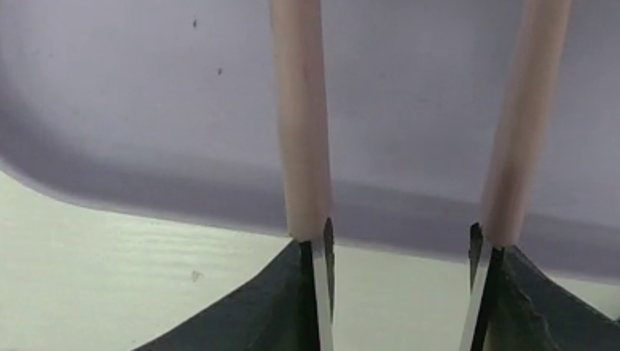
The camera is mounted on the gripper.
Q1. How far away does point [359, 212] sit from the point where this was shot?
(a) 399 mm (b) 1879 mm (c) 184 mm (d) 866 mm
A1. (c)

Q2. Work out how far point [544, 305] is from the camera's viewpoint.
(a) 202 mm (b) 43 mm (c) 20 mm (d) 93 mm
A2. (d)

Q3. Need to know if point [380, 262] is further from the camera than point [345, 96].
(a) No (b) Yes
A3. (b)

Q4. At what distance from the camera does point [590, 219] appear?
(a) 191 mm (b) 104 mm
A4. (a)

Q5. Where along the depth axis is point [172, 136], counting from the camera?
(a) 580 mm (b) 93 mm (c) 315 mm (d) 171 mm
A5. (d)

